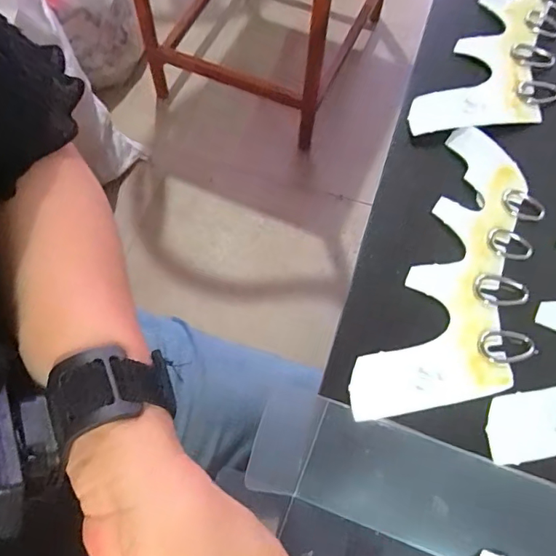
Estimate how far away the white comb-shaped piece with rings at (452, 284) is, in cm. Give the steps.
Endpoints: (478, 128), (357, 421)
Real span ≈ 19.8 cm
Apparent span = √((478 - 357)² + (421 - 128)²) = 317 px
Focal length ≈ 500 px
Distance from the camera = focal length × real span / apparent span = 500 × 19.8 / 317 = 31.2 cm
